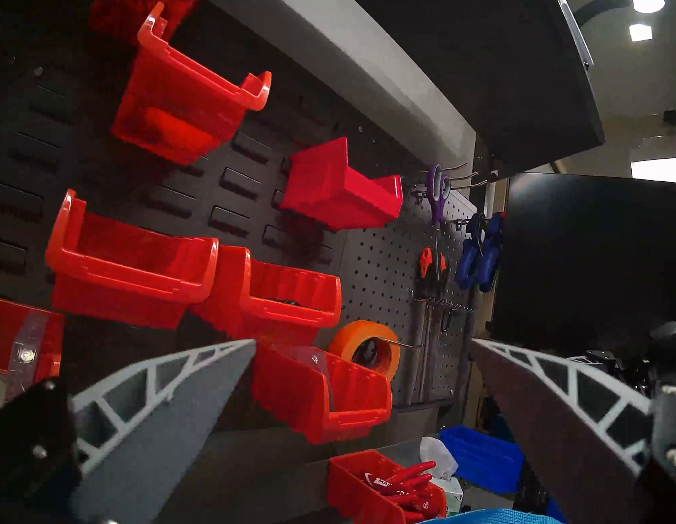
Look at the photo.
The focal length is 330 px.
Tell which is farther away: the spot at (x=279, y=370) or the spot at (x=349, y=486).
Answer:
The spot at (x=349, y=486).
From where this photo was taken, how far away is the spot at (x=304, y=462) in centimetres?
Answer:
Around 46.8 cm.
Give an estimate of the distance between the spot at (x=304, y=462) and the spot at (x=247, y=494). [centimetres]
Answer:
Around 9.9 cm.
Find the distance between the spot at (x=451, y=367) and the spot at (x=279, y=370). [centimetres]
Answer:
Around 53.9 cm.
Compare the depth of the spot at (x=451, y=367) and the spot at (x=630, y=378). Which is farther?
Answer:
The spot at (x=451, y=367).
